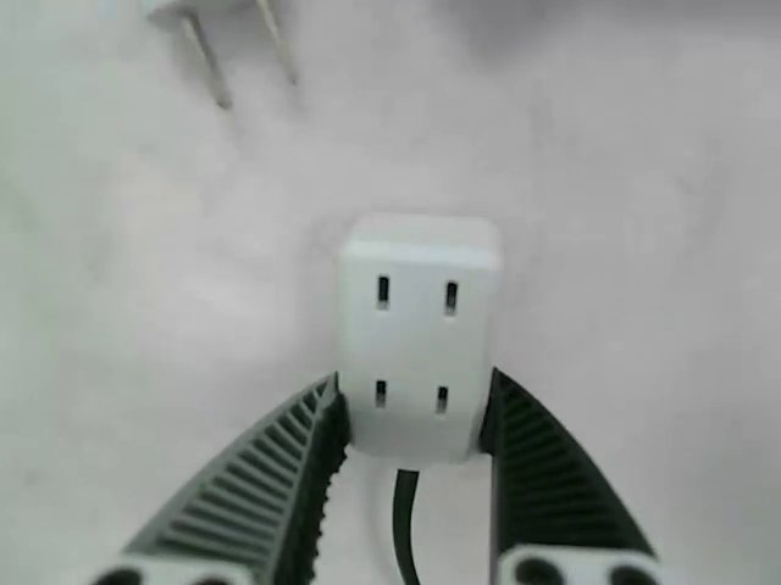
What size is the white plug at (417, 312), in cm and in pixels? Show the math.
Actual size ≈ 5.2 cm
Opposite edges: (410, 468), (422, 216)
Apparent size = √((422 − 410)² + (468 − 216)²) = 252 px
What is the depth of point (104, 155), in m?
0.11
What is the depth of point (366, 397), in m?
0.11
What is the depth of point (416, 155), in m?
0.11
